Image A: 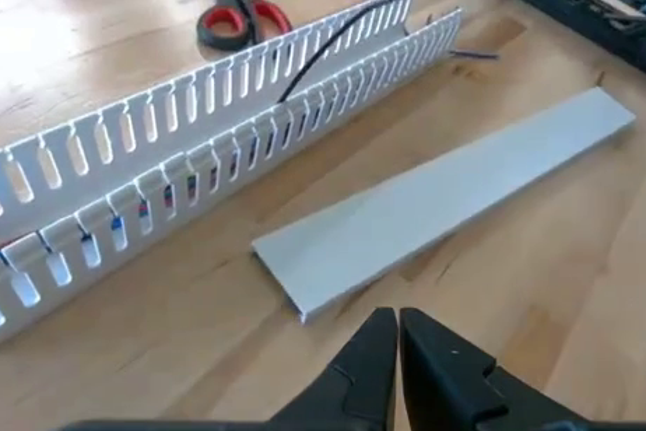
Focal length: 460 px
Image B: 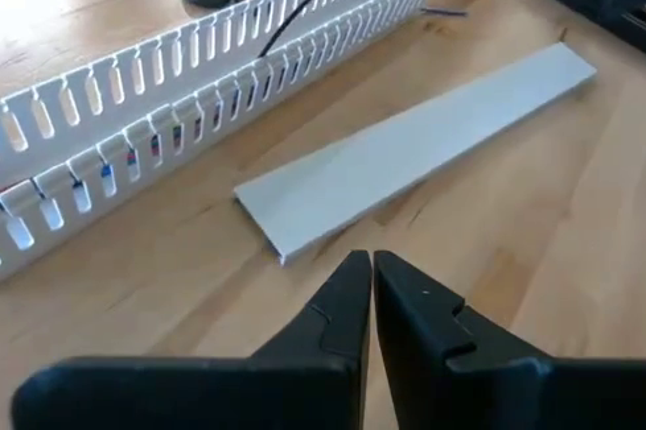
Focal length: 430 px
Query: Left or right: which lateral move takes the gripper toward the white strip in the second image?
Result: left
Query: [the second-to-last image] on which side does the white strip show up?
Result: left
